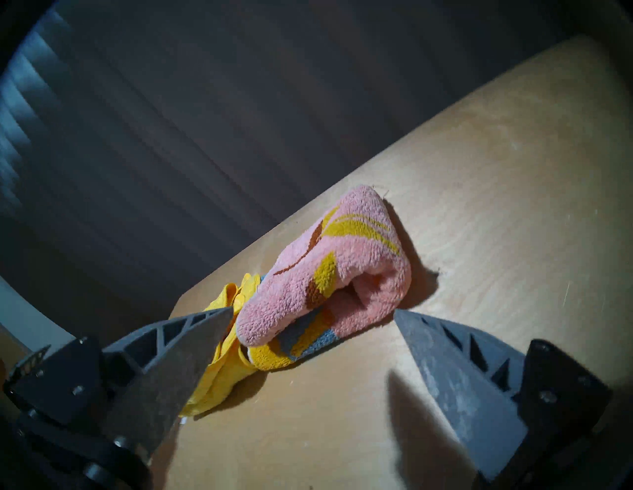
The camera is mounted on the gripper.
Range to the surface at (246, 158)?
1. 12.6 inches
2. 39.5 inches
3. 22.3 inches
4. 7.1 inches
2
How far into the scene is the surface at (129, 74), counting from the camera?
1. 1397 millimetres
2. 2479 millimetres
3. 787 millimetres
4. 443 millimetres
3
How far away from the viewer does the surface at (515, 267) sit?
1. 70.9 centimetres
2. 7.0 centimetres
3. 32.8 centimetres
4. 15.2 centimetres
4
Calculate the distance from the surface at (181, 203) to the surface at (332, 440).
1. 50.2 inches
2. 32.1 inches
1
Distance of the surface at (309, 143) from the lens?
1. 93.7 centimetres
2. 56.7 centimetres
1
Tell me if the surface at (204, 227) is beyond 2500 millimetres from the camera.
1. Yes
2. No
2
